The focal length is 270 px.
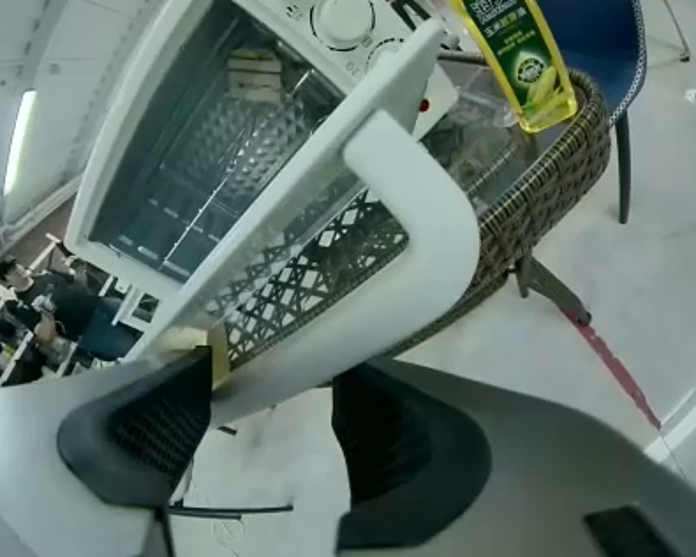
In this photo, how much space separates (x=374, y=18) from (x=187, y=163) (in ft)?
1.36

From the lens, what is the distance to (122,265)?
10.13 inches

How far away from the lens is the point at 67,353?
158.8 cm

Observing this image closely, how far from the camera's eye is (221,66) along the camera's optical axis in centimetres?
26.7

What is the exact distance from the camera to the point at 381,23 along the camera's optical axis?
15.2 centimetres

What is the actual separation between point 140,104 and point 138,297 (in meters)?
1.30

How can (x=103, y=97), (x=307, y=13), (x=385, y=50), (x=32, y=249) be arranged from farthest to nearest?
(x=103, y=97) → (x=32, y=249) → (x=385, y=50) → (x=307, y=13)

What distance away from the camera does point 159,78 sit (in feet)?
0.46

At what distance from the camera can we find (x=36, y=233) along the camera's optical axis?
1.96 meters

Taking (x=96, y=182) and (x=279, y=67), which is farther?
(x=279, y=67)

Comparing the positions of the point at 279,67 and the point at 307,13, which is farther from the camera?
the point at 279,67

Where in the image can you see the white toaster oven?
(390, 66)

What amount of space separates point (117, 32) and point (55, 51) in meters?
1.20

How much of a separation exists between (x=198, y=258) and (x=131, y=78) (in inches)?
11.21

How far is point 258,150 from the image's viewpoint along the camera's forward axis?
0.42 metres

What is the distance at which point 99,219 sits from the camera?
0.720 feet

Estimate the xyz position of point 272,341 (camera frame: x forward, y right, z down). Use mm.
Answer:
(331, -92, 82)

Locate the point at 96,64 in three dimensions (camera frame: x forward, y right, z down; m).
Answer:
(1.705, -3.219, -2.766)

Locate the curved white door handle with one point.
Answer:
(443, 230)
